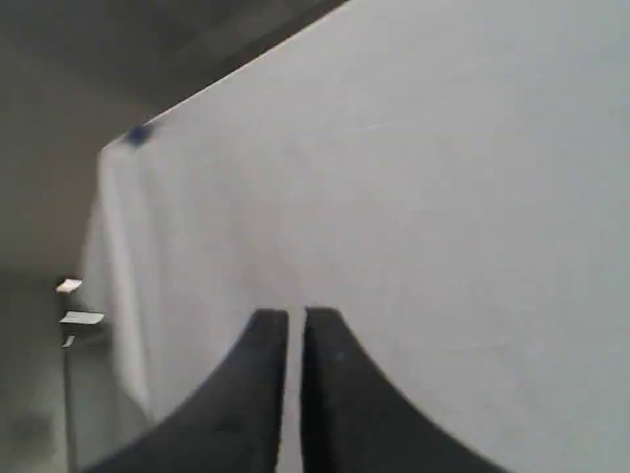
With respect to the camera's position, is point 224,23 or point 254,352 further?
point 224,23

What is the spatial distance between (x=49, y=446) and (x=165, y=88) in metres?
1.545

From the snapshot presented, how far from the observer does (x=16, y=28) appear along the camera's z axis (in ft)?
5.575

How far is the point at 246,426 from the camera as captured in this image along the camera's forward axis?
0.238 feet

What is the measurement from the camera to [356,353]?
0.097 meters

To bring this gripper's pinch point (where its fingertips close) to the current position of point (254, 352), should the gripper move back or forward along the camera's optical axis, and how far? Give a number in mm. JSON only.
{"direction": "back", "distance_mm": 27}

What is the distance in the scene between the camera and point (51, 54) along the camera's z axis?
1813 millimetres

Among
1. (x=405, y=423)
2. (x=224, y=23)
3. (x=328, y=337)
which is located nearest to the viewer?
(x=405, y=423)

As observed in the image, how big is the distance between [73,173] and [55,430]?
108.6 cm

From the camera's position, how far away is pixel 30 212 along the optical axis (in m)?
2.396

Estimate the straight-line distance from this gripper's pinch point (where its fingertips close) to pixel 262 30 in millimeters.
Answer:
2023

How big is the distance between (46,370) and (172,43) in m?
1.538

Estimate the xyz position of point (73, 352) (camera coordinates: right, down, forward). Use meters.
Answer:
(-1.052, 0.506, 2.535)

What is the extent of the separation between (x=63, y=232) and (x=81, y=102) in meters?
0.791

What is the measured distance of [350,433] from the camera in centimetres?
7.2

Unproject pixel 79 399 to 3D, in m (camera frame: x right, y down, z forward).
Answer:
(-0.990, 0.684, 2.452)

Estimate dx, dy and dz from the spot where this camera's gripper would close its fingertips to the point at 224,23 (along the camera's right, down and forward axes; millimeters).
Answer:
(-295, -727, 1800)

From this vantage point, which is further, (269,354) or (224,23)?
(224,23)

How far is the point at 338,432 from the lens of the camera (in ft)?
0.238

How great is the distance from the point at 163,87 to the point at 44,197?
28.48 inches

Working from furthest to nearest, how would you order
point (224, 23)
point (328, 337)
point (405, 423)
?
point (224, 23)
point (328, 337)
point (405, 423)

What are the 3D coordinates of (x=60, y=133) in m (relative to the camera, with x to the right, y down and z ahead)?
(-0.930, -0.376, 2.104)

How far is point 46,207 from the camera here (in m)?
2.405

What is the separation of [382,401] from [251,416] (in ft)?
0.060

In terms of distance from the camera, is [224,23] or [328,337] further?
[224,23]

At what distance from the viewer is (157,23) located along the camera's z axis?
184.3cm
